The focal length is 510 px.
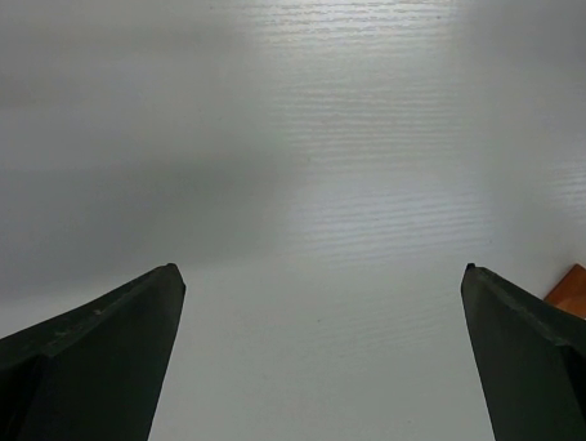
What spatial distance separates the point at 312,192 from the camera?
23.9 cm

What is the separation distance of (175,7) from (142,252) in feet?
0.345

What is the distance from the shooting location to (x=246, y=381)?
0.277 m

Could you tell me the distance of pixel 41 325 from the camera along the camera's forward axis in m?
0.101

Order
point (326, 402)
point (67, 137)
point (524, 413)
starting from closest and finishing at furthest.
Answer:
point (524, 413) → point (67, 137) → point (326, 402)

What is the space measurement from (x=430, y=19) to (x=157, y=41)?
11.6cm

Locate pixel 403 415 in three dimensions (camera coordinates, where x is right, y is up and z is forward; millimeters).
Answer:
(71, -125, 319)

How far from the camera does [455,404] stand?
0.326 m

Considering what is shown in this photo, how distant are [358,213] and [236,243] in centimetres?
6.1

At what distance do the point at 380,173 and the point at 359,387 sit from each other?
134mm

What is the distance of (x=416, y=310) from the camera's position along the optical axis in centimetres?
28.5

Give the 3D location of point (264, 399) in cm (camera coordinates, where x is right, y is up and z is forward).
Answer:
(-1.5, -10.0, 28.6)

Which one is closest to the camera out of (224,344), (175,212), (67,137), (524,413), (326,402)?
(524,413)

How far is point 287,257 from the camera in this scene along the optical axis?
0.822 ft

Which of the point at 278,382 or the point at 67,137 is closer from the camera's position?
the point at 67,137

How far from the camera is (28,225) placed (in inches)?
8.56

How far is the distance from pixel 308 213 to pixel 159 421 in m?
0.138

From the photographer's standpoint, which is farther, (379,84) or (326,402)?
(326,402)

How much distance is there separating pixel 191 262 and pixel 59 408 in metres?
0.152

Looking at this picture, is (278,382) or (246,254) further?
(278,382)

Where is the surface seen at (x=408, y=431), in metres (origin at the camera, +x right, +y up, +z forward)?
(0.076, -0.138, 0.326)

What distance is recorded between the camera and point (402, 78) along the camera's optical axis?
8.87 inches

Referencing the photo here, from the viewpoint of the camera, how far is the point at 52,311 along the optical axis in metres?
0.236
